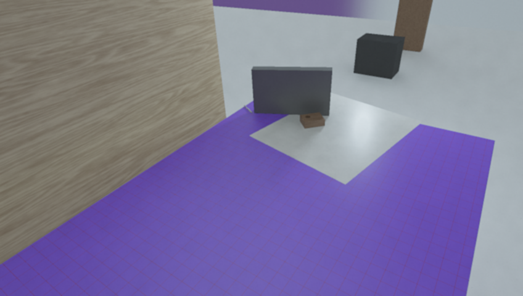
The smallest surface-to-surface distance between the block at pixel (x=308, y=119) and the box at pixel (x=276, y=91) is 1.8 centimeters.
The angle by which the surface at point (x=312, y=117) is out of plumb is 89°.
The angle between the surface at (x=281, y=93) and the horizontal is 90°.
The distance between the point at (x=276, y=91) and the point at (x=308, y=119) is 13.9 centimeters.
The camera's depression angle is 33°.
